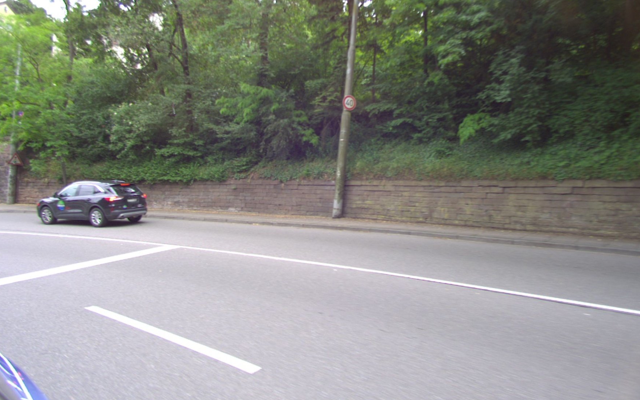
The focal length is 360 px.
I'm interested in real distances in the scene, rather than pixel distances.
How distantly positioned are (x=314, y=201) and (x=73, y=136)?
1555 centimetres

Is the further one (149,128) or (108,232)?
(149,128)

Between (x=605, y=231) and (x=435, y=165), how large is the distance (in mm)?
5201

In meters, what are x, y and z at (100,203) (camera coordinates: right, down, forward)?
(-7.78, 0.12, 12.61)

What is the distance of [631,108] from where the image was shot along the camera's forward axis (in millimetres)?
10617

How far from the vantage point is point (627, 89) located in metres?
10.8

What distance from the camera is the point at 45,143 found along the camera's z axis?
18.2 m

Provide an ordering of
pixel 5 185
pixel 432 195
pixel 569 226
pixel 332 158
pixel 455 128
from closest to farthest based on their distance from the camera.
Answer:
pixel 569 226, pixel 432 195, pixel 455 128, pixel 332 158, pixel 5 185

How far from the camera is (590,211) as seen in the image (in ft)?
34.1

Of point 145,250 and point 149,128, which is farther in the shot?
point 149,128

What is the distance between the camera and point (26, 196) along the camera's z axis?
21799 mm

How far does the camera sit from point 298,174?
16.6 metres

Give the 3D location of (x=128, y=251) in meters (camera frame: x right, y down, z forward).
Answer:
(-4.48, 1.18, 8.36)

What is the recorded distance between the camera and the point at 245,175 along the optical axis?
17831 millimetres

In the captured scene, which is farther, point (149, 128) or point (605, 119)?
point (149, 128)

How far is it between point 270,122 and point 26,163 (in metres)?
17.1

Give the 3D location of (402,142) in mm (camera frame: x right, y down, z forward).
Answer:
(3451, -2314, 15274)

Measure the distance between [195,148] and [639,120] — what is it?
18.8m

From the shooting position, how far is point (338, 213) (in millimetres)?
14979

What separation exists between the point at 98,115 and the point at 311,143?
12.7 m

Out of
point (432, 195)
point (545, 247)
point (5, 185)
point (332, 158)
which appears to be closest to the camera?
point (545, 247)

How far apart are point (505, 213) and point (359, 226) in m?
4.61

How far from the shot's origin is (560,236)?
9523 millimetres
